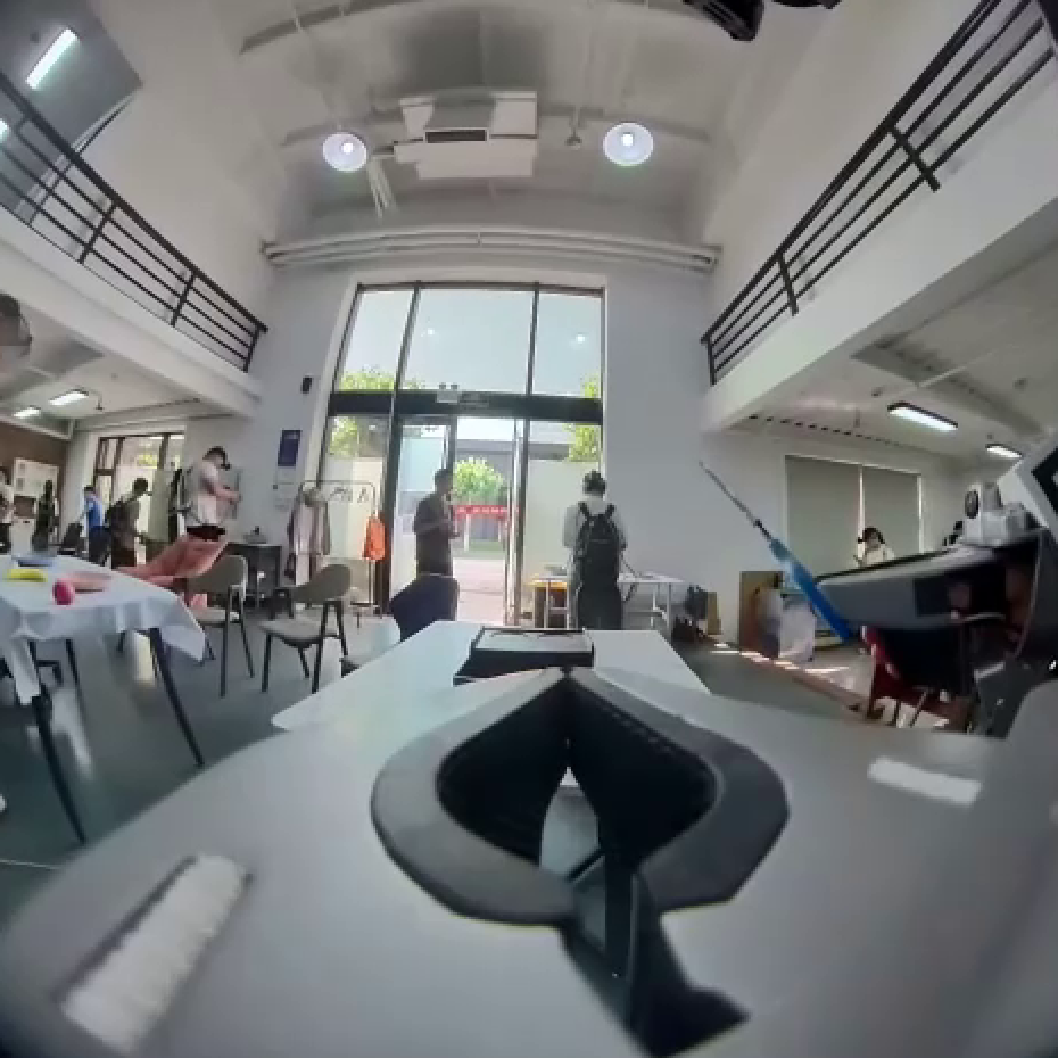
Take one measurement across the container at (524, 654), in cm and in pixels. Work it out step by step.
Physical size ~ 24.7 cm
Edges: (469, 654), (589, 641)
Apparent size = sqrt((589 - 469)**2 + (654 - 641)**2) = 121 px
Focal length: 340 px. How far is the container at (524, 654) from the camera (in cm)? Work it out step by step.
Distance = focal length * physical size / apparent size = 340 * 24.7 / 121 = 69.4 cm
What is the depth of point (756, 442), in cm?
429.2
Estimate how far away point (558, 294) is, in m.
4.470
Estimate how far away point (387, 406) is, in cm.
391.8
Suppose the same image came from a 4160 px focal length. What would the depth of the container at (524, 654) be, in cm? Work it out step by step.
Distance = focal length * physical size / apparent size = 4160 * 24.7 / 121 = 849.2 cm
